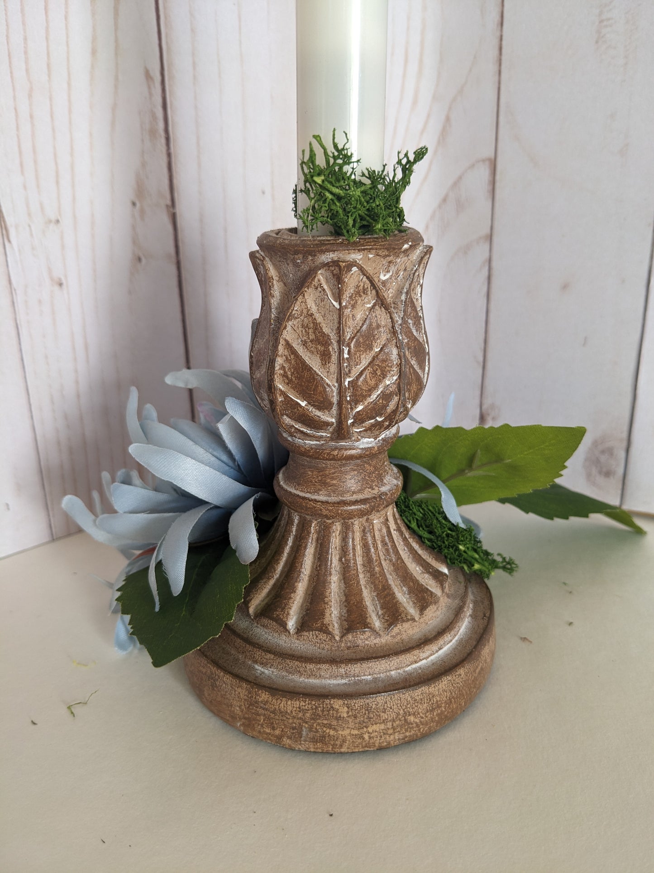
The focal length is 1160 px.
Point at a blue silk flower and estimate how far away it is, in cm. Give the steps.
Location: (188, 484)
Opposite edges: (114, 642), (253, 393)
Apparent size = √((253 − 114)² + (642 − 393)²) = 285 px
Real size ≈ 8.2 cm
Depth = focal length × real size / apparent size = 1160 × 8.2 / 285 = 33.4 cm
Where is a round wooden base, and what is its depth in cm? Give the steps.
Location: (356, 708)
Opposite edges: (218, 716), (490, 666)
Apparent size = √((490 − 218)² + (716 − 666)²) = 277 px
Real size ≈ 7.2 cm
Depth = focal length × real size / apparent size = 1160 × 7.2 / 277 = 30.2 cm
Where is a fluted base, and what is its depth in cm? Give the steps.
Location: (347, 638)
Opposite edges: (188, 672), (491, 607)
Apparent size = √((491 − 188)² + (672 − 607)²) = 310 px
Real size ≈ 8.2 cm
Depth = focal length × real size / apparent size = 1160 × 8.2 / 310 = 30.7 cm
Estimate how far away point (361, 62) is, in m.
0.283
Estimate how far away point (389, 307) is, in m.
0.286
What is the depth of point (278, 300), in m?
0.291
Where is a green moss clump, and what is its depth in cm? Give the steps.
Location: (352, 191)
Opposite edges: (295, 188), (403, 193)
Apparent size = √((403 − 295)² + (193 − 188)²) = 108 px
Real size ≈ 2.7 cm
Depth = focal length × real size / apparent size = 1160 × 2.7 / 108 = 29.0 cm
